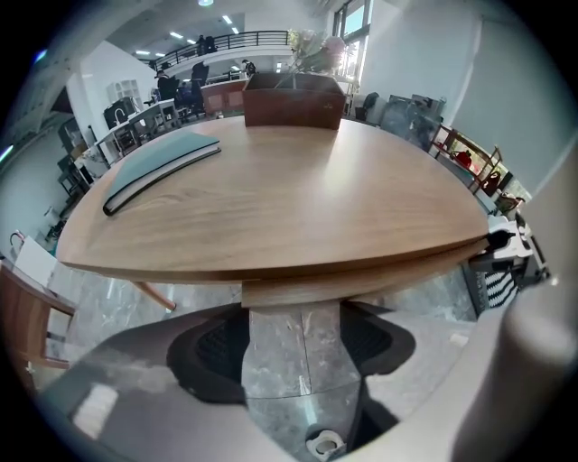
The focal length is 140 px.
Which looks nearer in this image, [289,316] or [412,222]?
[412,222]

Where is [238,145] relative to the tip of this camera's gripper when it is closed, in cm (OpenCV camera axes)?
(-7.6, -16.7, 3.9)

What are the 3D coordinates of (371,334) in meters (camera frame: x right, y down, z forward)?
(0.038, 0.049, 0.052)

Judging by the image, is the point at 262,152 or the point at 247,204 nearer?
the point at 247,204

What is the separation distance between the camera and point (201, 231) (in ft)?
0.226

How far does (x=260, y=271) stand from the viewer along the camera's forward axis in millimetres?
61

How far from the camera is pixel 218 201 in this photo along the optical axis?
3.29 inches

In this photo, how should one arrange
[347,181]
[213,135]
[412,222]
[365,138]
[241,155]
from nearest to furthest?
1. [412,222]
2. [347,181]
3. [241,155]
4. [213,135]
5. [365,138]

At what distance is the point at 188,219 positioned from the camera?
7.3 cm

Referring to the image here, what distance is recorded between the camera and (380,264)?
74 mm

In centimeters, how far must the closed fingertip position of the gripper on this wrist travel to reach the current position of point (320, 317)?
38.8

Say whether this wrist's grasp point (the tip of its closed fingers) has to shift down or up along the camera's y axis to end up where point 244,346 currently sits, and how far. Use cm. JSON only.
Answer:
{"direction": "down", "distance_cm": 2.6}

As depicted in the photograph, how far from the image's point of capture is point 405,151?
22.1 centimetres

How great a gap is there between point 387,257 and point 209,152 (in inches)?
7.58

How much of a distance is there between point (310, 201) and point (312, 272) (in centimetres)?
4.5

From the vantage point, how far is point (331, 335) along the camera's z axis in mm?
379

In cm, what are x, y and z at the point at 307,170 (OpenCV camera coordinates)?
(1.3, -5.7, 11.2)

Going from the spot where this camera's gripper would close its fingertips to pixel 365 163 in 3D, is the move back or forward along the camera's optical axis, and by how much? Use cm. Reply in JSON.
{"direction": "forward", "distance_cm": 2.4}

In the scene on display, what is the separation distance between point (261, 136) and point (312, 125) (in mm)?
122

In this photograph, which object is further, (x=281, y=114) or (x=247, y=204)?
(x=281, y=114)

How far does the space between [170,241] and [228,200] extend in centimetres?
4.4

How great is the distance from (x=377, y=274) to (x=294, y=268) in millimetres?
54

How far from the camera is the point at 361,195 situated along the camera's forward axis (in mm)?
96

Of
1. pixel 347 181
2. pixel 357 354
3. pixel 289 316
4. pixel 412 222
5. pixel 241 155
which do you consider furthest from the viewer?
pixel 289 316

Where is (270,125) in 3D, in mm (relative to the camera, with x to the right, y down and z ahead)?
(-42, -209, 219)

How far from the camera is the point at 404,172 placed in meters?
0.137

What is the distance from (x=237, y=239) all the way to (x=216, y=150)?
0.135 m
